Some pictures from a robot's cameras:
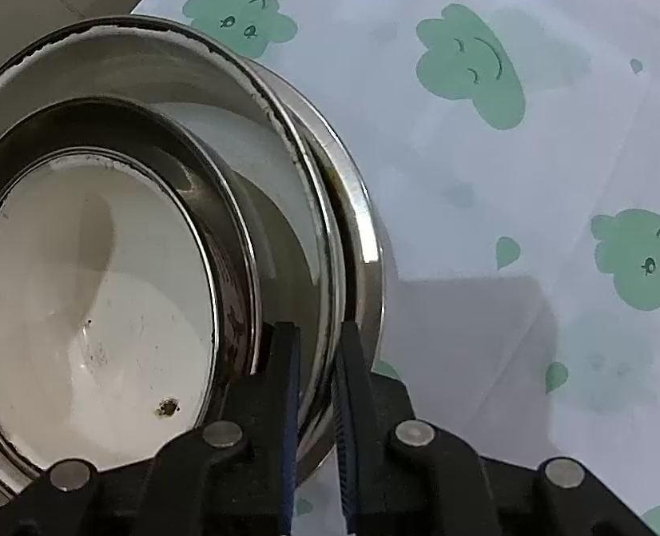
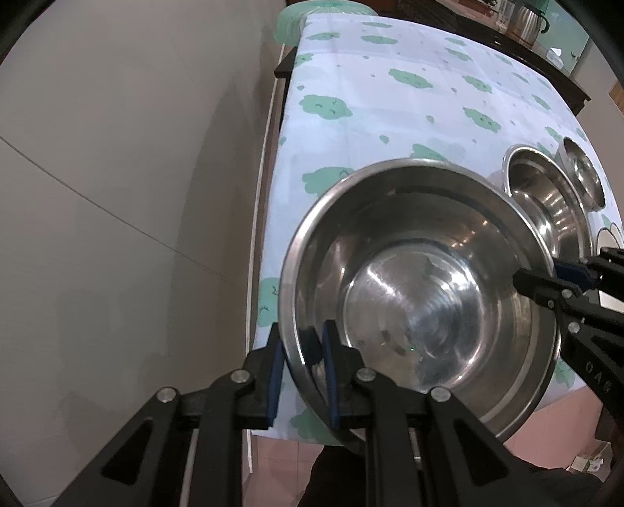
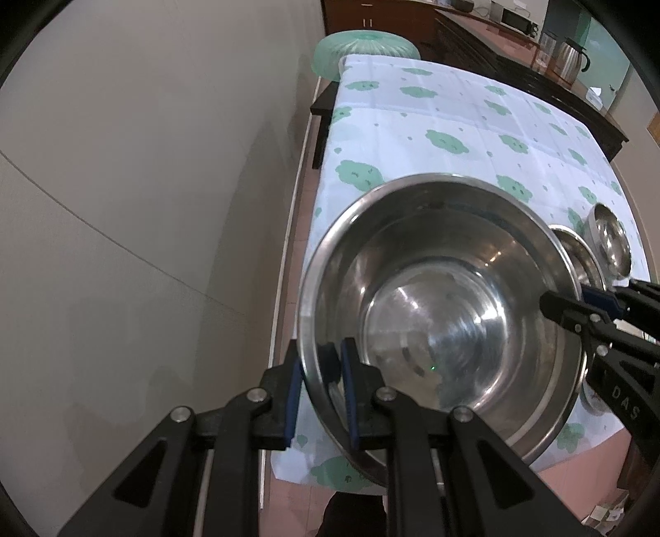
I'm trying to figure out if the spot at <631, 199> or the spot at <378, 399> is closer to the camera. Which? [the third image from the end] spot at <378, 399>
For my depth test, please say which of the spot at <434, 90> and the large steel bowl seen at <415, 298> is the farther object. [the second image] spot at <434, 90>
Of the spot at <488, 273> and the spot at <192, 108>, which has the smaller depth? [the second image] spot at <488, 273>
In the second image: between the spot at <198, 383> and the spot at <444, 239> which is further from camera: spot at <198, 383>
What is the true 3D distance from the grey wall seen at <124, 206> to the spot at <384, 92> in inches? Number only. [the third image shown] 18.6
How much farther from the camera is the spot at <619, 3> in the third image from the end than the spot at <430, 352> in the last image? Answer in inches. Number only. 1.7
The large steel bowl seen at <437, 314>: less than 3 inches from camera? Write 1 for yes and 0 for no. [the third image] 0
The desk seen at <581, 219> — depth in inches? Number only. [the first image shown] 7.8
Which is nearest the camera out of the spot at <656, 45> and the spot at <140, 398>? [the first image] spot at <140, 398>
